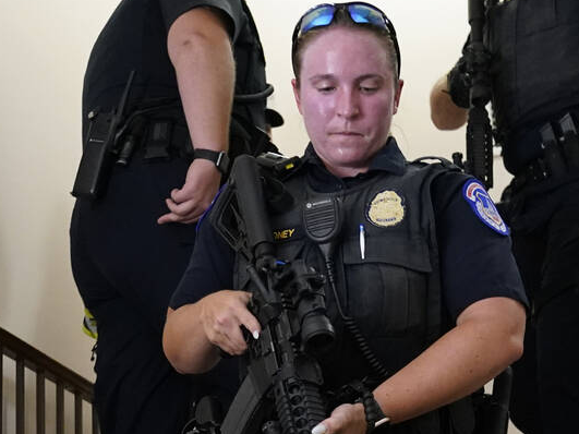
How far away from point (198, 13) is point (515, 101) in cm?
71

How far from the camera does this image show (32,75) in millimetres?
3716

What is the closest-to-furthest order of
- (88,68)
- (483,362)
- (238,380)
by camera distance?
(483,362), (238,380), (88,68)

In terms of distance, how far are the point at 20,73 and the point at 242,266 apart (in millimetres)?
2022

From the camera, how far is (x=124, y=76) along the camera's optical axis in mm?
2928

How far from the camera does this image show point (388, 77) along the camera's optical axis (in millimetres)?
1861

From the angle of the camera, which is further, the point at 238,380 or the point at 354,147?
the point at 238,380

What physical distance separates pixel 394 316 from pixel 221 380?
3.18ft

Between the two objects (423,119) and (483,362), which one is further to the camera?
(423,119)

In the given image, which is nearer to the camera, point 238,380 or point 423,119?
point 238,380

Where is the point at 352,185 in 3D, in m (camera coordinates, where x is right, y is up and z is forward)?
(0.09, 0.05, 1.87)

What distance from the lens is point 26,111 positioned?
11.9ft

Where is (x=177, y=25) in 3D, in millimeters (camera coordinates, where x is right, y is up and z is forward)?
(-238, 409, 2806)

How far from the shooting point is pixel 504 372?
182 cm

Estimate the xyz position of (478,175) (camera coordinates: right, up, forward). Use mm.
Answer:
(400, 90, 2717)

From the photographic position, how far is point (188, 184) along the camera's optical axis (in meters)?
2.61

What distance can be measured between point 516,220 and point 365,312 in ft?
3.43

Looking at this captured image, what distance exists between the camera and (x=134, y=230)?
275 cm

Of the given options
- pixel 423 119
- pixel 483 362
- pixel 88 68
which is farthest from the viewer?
pixel 423 119

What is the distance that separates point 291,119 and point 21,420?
7.40 feet

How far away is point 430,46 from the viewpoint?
502 cm

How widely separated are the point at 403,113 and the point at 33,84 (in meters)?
1.75

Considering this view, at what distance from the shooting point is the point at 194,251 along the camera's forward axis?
1897mm
